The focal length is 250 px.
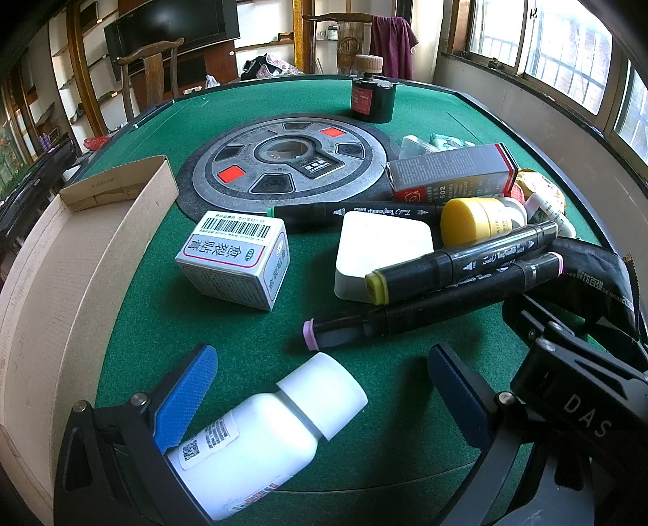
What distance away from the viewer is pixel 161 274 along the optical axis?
0.140 m

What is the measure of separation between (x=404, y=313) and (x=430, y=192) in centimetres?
8.9

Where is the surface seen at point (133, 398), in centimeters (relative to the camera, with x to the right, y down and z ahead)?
(-6.7, 4.5, 6.1)

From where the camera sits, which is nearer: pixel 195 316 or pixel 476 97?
pixel 195 316

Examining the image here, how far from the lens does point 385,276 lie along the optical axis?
100 mm

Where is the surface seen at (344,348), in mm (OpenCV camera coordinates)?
(10, 36, 115)

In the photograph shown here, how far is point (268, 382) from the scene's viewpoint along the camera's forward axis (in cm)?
10.5

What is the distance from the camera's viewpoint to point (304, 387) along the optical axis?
0.257ft

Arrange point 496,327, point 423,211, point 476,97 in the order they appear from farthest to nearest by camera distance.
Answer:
point 476,97
point 423,211
point 496,327

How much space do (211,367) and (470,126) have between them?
458 millimetres

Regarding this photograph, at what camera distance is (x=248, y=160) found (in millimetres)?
211

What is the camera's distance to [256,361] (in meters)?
0.111

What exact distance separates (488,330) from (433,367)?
1.90 inches

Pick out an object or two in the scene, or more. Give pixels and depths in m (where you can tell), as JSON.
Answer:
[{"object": "open cardboard box", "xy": [61, 283]}, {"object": "dark ink bottle", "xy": [373, 97], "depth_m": 0.244}, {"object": "round hub", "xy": [284, 162], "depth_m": 0.207}, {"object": "white pill bottle", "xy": [259, 441], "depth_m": 0.066}, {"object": "small barcoded box", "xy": [235, 259], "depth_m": 0.102}, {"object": "white rounded box", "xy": [381, 251], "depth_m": 0.119}]

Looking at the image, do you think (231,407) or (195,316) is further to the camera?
(195,316)

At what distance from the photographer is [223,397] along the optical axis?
0.100 m

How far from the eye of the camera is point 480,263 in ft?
0.328

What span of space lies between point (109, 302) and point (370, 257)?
0.156 m
